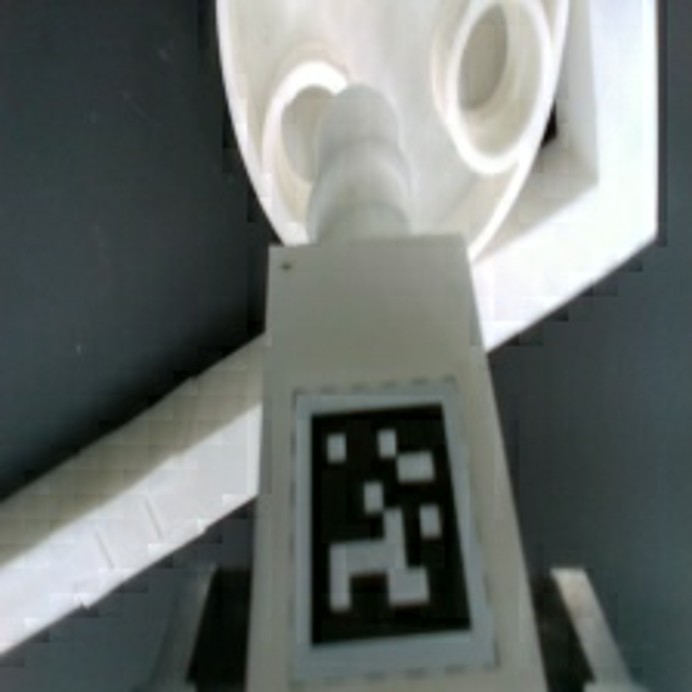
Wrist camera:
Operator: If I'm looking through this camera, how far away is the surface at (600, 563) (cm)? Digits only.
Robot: 25.2
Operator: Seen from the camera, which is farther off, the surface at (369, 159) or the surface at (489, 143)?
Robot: surface at (489, 143)
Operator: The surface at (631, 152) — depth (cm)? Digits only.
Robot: 16.0
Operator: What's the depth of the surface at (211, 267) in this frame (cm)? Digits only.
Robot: 18.6
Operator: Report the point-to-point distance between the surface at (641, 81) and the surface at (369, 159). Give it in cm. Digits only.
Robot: 10.7
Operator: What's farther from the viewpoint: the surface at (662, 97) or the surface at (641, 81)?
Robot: surface at (662, 97)
